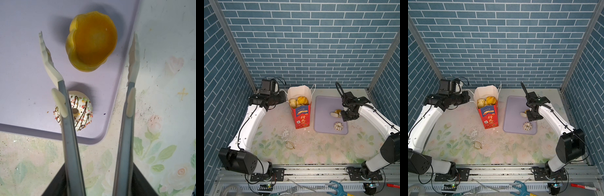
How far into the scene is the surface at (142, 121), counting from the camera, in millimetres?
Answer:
253 millimetres
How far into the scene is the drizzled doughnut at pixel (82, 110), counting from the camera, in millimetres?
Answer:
194 millimetres
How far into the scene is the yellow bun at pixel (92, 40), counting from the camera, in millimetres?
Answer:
164 millimetres
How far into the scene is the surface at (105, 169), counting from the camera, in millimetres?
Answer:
263 millimetres
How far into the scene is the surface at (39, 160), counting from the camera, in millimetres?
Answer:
238 millimetres
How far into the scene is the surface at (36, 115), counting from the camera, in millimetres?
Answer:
216 millimetres
